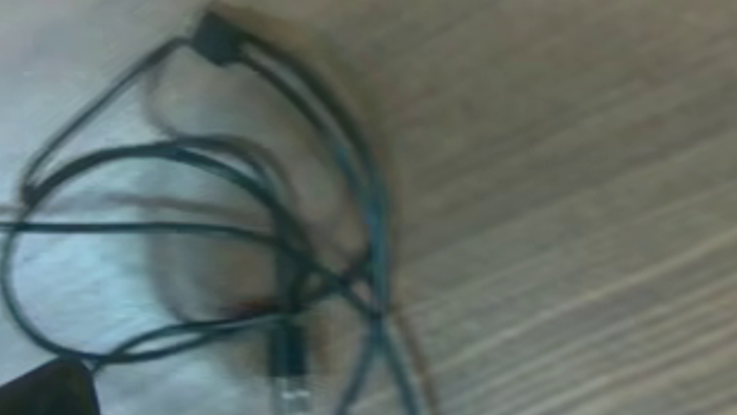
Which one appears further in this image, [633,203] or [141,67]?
[141,67]

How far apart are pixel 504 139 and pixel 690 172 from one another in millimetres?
58

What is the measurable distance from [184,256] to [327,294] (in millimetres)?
58

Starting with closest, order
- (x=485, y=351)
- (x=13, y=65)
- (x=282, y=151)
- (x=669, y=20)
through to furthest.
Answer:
(x=669, y=20) → (x=485, y=351) → (x=282, y=151) → (x=13, y=65)

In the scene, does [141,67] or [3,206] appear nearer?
[141,67]

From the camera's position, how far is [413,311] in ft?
0.862

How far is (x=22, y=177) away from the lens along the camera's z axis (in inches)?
12.65

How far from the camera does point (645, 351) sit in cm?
23.5

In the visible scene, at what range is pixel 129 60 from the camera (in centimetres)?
29.7

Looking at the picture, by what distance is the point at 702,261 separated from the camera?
0.737 feet

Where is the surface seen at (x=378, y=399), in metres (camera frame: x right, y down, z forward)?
(0.004, 0.064, 0.271)

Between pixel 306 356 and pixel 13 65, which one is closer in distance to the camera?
pixel 306 356

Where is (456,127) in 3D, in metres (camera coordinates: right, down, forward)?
(0.029, -0.026, 0.250)

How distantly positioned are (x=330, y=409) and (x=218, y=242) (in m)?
0.071

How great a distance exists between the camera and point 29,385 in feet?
0.295

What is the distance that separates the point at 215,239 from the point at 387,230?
0.217 ft

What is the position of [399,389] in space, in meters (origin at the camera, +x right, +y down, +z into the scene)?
(0.012, 0.060, 0.268)

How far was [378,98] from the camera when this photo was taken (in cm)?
26.0

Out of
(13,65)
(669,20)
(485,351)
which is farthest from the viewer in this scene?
(13,65)

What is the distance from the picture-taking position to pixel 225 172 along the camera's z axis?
0.286m

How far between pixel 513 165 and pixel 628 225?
0.132 ft

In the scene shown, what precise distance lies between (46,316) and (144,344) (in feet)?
0.148

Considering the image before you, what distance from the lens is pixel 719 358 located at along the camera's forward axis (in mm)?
226
